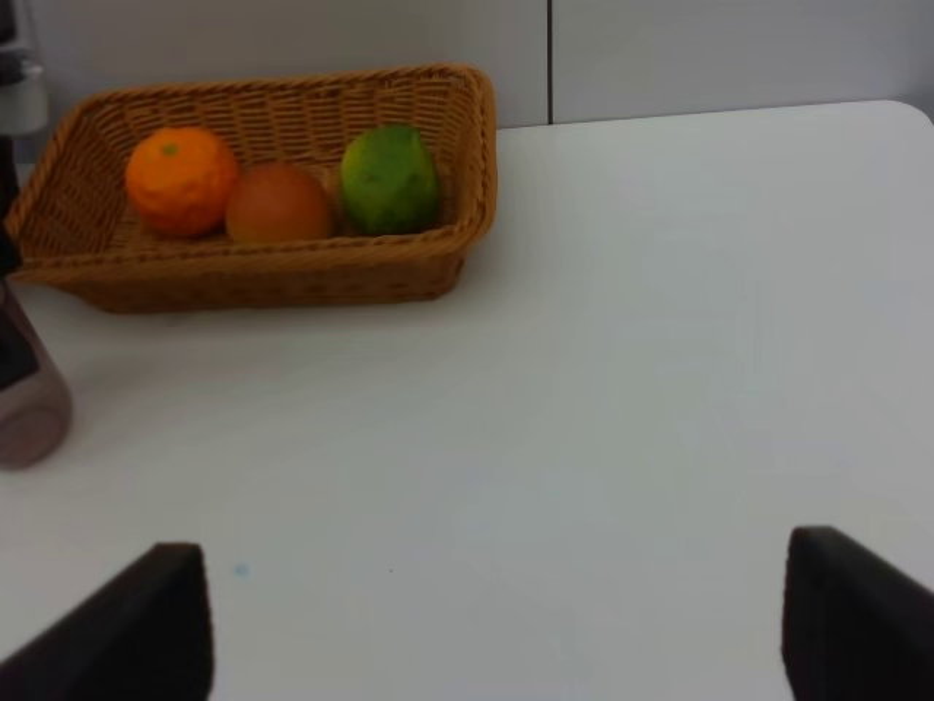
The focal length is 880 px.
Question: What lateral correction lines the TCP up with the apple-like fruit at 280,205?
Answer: For the apple-like fruit at 280,205: 11.5 centimeters left.

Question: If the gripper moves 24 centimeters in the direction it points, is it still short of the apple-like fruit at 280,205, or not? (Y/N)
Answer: Y

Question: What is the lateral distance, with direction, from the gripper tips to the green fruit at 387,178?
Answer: 5.0 centimeters left.

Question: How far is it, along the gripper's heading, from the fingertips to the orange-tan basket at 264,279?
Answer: Looks like 39.9 centimeters.

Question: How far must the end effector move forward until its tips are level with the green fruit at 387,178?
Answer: About 43.2 centimeters along the axis.

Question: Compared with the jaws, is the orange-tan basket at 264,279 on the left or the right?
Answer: I'd say left.

